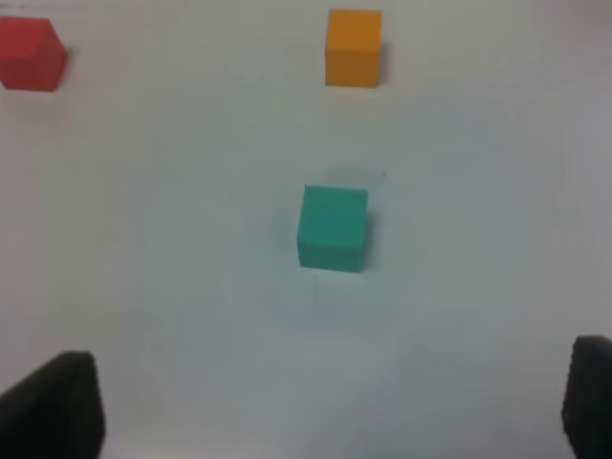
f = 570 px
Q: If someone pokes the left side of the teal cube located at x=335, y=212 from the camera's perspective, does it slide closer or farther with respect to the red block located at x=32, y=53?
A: farther
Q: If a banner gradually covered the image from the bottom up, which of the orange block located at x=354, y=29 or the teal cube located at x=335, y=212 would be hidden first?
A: the teal cube
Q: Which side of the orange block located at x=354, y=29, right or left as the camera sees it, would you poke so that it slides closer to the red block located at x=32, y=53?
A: right
